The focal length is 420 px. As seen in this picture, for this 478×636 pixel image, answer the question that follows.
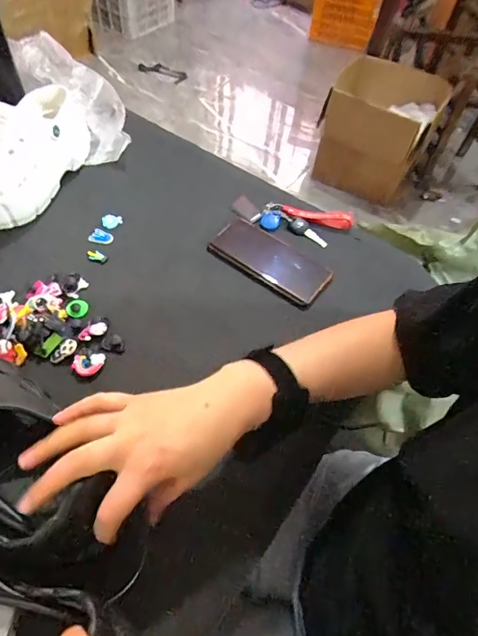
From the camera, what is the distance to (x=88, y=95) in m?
0.71

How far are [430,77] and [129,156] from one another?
5.769 ft

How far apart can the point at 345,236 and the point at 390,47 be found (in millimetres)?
2059

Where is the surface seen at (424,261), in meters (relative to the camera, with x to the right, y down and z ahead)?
(0.376, -0.114, 0.848)

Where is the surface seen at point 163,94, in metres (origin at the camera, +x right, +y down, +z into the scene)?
(-0.404, -1.204, 2.253)

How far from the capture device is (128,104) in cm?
233.5

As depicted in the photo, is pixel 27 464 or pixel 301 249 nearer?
pixel 27 464

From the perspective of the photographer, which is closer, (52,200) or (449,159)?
(52,200)

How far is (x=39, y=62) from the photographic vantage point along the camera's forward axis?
2.403 feet

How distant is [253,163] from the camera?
2122mm

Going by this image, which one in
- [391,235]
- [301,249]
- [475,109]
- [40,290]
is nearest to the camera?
[40,290]

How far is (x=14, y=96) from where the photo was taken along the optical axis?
632 mm

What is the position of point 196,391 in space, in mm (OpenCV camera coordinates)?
(-34, 58, 331)

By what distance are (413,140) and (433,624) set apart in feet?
6.00

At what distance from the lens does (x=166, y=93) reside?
7.314 ft

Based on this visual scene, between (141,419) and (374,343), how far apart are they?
219 millimetres

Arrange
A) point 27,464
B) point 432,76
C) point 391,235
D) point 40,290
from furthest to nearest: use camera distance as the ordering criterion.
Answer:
point 432,76 → point 391,235 → point 40,290 → point 27,464

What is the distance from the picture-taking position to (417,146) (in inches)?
72.45

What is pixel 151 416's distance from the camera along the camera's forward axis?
31.5 centimetres

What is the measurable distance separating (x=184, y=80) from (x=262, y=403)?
98.11 inches

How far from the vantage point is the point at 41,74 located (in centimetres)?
71.2

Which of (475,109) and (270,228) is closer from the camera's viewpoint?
(270,228)

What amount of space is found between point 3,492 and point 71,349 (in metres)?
0.16
